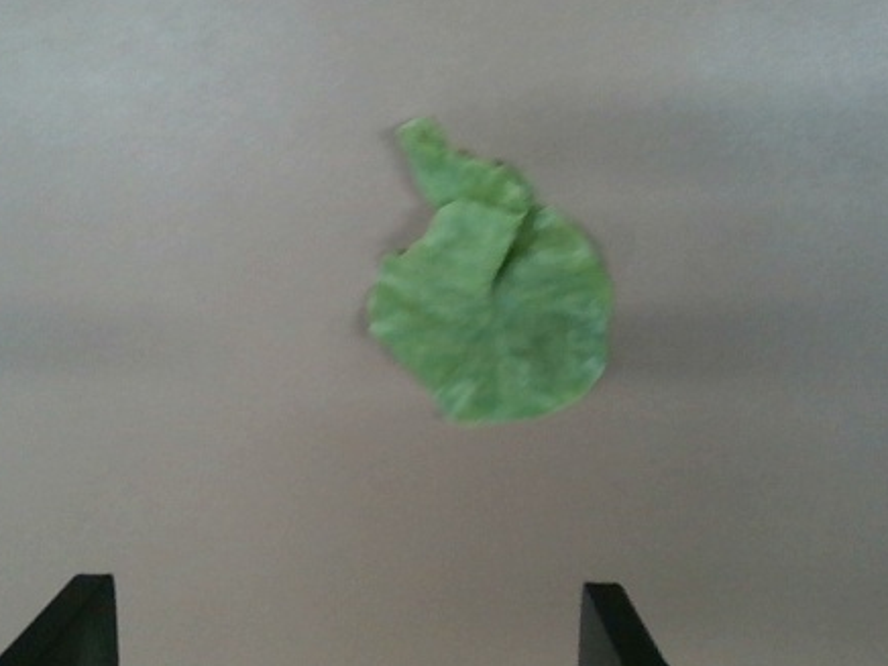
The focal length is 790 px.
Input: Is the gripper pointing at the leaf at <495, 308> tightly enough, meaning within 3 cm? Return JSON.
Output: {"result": false}
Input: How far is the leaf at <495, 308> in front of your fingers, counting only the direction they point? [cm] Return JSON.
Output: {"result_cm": 20.9}
